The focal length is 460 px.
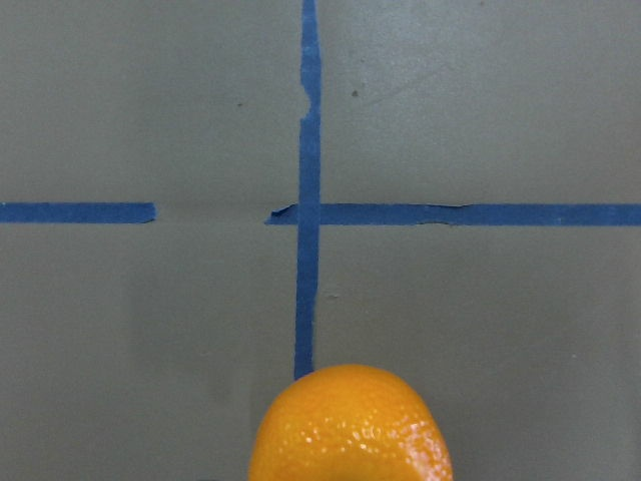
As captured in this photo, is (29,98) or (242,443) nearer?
(242,443)

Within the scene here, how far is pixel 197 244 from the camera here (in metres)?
0.215

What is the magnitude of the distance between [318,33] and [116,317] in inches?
6.46

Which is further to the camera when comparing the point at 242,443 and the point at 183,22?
the point at 183,22

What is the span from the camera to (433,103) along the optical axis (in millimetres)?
216

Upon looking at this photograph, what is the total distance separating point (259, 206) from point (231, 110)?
0.159 ft

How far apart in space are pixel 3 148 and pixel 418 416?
0.226 meters

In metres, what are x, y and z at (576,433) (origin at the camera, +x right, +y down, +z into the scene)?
(0.110, 0.084, 0.199)

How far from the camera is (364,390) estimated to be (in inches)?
6.48

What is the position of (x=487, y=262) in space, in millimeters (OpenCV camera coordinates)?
(74, 10, 207)

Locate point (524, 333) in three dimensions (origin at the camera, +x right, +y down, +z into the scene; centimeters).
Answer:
(8.9, 4.1, 20.4)

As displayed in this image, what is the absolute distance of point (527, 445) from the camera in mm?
199

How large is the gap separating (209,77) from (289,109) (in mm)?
42

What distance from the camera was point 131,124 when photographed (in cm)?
22.3

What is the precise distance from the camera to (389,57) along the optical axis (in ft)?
0.719

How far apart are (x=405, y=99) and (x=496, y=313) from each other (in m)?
0.106

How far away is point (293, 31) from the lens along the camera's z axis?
0.223 meters

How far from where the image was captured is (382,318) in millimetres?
208

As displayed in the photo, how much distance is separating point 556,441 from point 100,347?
207 millimetres

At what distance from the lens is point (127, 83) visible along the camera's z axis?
225 mm
